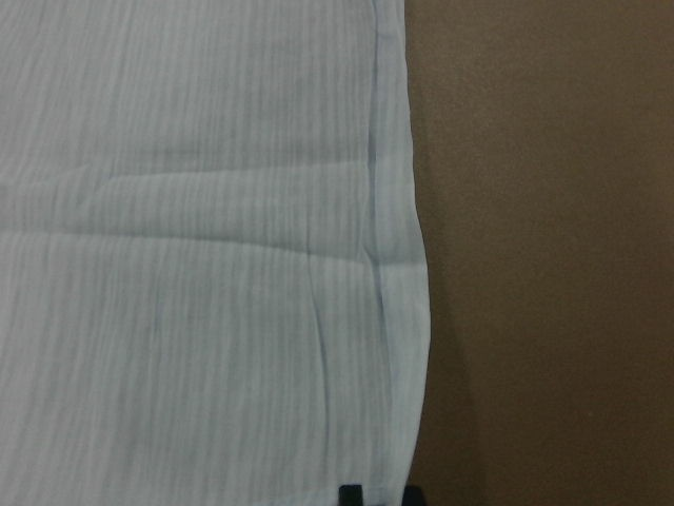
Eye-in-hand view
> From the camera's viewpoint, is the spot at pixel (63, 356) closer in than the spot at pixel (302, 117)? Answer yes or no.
yes
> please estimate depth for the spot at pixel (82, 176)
20.7 cm
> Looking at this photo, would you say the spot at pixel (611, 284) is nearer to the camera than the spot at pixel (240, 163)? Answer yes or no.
yes
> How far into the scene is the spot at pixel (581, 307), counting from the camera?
17.3 cm
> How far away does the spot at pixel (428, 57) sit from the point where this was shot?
21.7 cm
